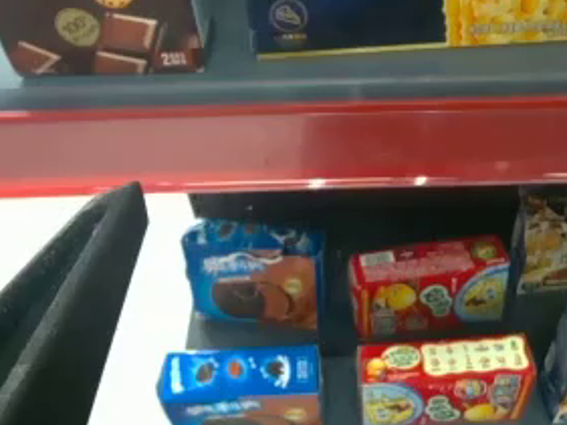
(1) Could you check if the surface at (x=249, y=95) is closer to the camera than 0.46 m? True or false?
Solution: true
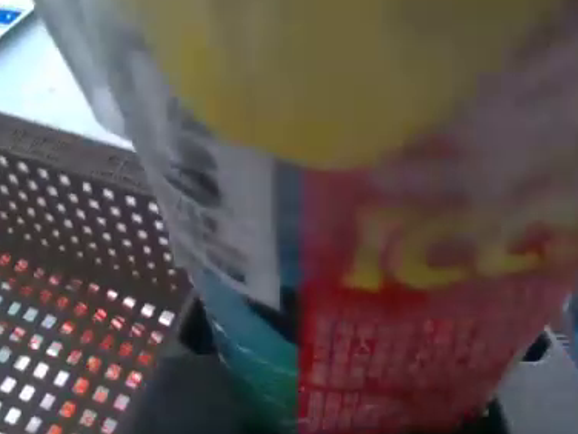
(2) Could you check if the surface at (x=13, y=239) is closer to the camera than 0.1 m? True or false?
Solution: false
